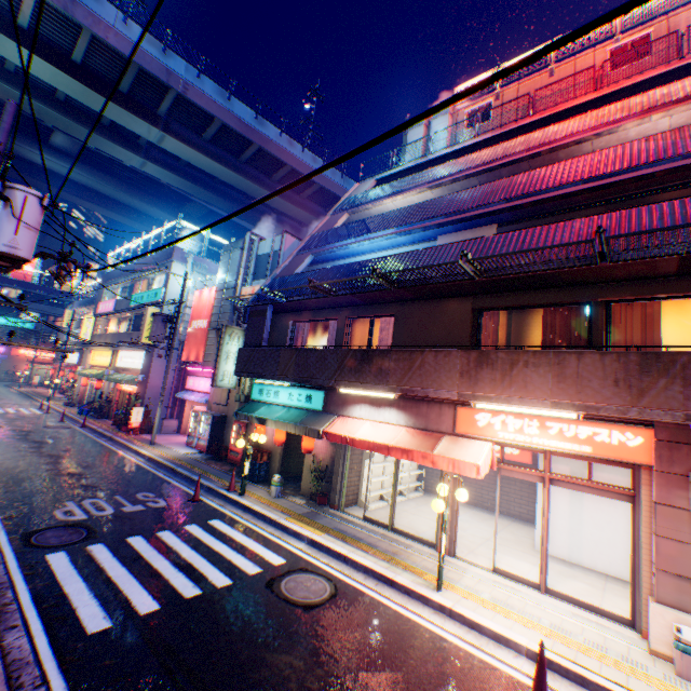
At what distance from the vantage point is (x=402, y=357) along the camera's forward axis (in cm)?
968

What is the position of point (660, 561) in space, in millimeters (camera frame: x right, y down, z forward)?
(5850, 4024, 6422)

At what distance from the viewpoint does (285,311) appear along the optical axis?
15352mm

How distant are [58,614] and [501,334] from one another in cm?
1126

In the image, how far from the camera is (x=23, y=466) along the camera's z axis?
42.9 ft

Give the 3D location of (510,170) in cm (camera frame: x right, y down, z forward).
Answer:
(658, -701, 1381)

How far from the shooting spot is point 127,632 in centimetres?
550

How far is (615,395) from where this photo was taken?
656 cm

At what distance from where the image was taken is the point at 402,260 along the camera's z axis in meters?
11.3

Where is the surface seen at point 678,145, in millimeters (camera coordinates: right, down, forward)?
(8375, -5036, 8688)

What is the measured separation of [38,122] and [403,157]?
37009mm

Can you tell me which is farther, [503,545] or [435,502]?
[503,545]

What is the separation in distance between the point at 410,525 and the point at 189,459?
1105cm

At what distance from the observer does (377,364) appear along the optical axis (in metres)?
10.2

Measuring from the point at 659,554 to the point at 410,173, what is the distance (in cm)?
1902

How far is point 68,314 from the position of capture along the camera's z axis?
49531 mm

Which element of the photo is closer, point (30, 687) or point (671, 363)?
point (30, 687)

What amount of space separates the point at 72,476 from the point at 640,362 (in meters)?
17.3

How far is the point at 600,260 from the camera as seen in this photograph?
725 centimetres

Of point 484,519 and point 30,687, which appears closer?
point 30,687

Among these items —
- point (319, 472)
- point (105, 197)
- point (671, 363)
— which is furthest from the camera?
point (105, 197)

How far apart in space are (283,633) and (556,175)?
13.4m

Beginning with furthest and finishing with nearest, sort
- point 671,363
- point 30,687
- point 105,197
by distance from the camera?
point 105,197, point 671,363, point 30,687
